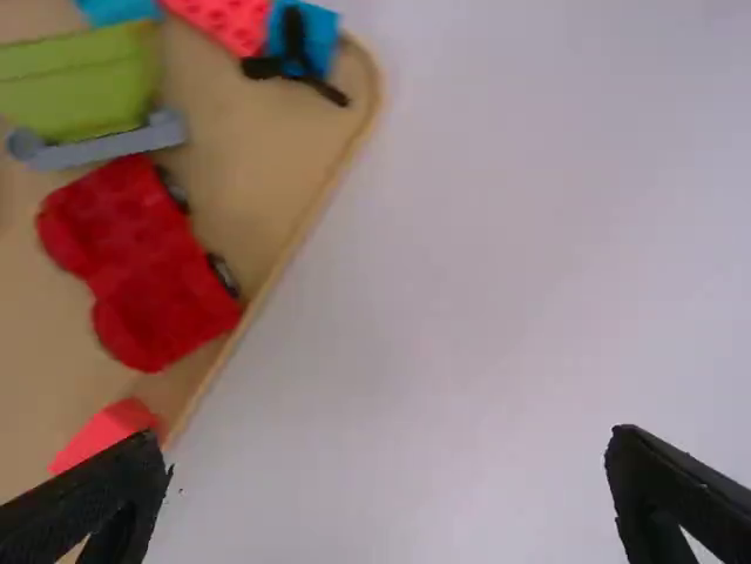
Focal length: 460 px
- If the image's left-right axis were reversed, which side of the green block at (85,85) would the blue block at (322,22) be on: right or left?
= left
- Tap the blue block at (322,22) on its side farthest from the green block at (85,85). Does it scoot left or right as the camera sees it?
= left
